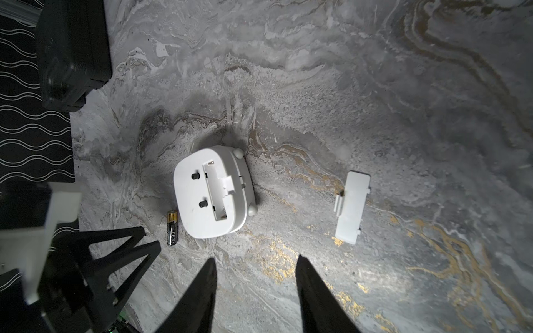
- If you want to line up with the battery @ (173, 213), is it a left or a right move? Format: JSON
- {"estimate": "left"}
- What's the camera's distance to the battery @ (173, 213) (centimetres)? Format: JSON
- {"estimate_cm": 29.0}
